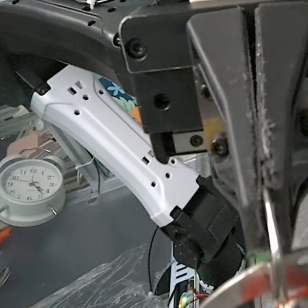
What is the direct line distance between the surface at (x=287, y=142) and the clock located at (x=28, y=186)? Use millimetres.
785 mm
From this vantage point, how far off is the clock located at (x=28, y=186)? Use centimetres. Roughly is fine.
84 cm
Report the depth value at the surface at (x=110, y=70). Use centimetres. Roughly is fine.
33 cm
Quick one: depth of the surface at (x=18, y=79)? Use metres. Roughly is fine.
0.46 m
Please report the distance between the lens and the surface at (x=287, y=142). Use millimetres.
97 mm
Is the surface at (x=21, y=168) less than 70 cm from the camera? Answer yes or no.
no
